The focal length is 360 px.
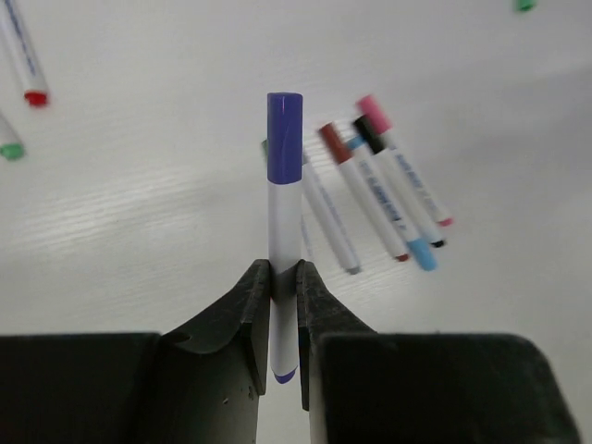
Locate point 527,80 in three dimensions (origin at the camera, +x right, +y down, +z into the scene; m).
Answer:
(0.196, -0.125, 0.306)

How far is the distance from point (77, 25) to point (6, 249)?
15.5 cm

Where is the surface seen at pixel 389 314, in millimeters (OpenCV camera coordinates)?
(74, 71, 294)

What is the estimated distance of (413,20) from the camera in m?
0.282

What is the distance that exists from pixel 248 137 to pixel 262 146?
0.47 inches

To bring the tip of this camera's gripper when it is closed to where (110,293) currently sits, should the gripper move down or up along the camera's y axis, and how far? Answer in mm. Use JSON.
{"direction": "down", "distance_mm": 30}

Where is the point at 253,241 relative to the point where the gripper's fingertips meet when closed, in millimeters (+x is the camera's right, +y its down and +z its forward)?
(-27, -5, 119)

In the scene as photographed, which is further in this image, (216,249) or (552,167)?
(552,167)

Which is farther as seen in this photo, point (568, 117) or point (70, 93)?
point (568, 117)

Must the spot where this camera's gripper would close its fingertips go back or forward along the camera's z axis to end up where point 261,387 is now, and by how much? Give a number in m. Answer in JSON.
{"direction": "back", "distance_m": 0.043}

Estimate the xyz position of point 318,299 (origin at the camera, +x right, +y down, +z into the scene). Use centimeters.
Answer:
(0.6, 2.0, 10.0)

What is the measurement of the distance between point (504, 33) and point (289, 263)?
0.957ft

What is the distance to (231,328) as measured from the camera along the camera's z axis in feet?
0.263

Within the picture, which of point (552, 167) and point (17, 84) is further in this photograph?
point (552, 167)

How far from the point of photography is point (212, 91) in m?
0.256

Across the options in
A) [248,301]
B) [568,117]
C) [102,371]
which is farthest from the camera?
[568,117]

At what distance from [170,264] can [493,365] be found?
25.1cm

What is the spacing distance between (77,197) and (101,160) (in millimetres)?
30

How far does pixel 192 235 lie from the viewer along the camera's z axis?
259 mm

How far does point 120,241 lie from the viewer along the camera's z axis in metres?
0.250

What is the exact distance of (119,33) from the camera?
24.1 cm

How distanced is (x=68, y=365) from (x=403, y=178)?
274 millimetres

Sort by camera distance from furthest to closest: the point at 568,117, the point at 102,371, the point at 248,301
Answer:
1. the point at 568,117
2. the point at 248,301
3. the point at 102,371

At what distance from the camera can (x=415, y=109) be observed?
287 mm

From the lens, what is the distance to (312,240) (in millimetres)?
277

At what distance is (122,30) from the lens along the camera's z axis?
0.792 feet

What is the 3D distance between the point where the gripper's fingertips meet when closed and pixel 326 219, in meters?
0.131
